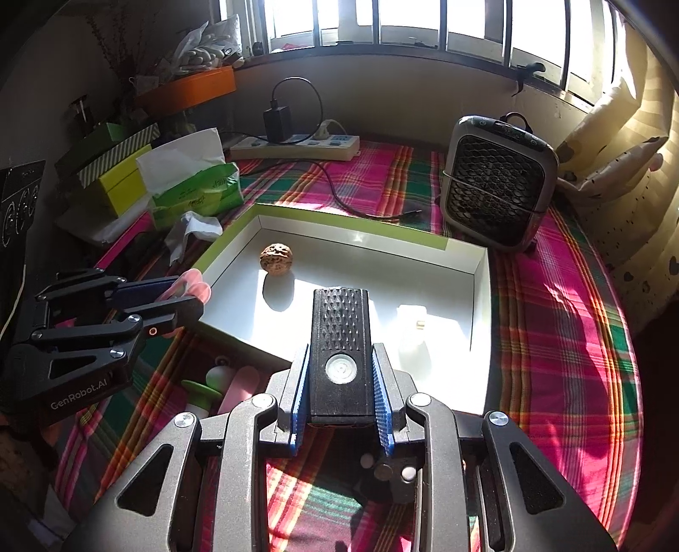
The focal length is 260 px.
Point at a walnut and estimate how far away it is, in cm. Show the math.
Pixel: (276, 257)
Edge pixels: (259, 259), (292, 259)
Span in the image = 292 − 259 = 33 px
True span ≈ 3.0 cm
Depth = focal length × true span / span in the image = 260 × 3.0 / 33 = 23.6 cm
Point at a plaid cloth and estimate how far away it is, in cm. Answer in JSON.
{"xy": [534, 344], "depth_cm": 17.7}
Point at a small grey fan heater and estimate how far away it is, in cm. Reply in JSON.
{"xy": [500, 171], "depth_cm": 19.2}
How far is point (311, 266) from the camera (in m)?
0.245
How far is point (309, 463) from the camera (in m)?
0.137
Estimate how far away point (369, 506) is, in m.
0.116
